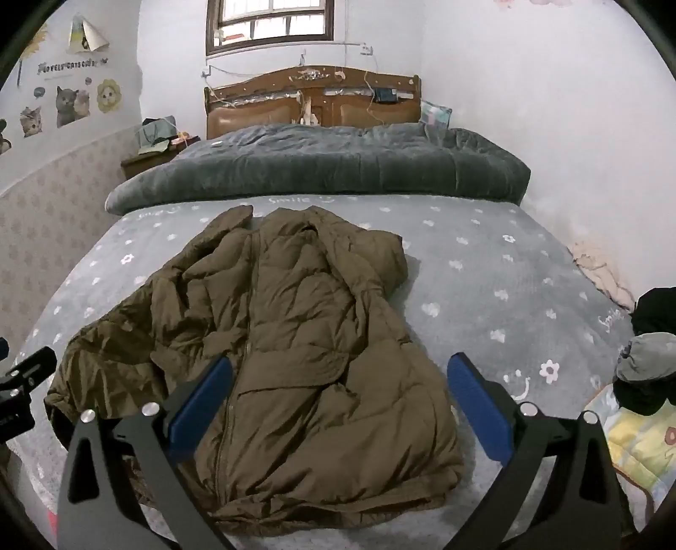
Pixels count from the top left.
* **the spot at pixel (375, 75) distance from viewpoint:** 1.64 m
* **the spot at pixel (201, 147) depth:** 1.31 m
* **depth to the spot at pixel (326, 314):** 0.37 m
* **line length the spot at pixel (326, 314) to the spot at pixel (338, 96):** 2.01 m
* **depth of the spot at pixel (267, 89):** 1.63 m
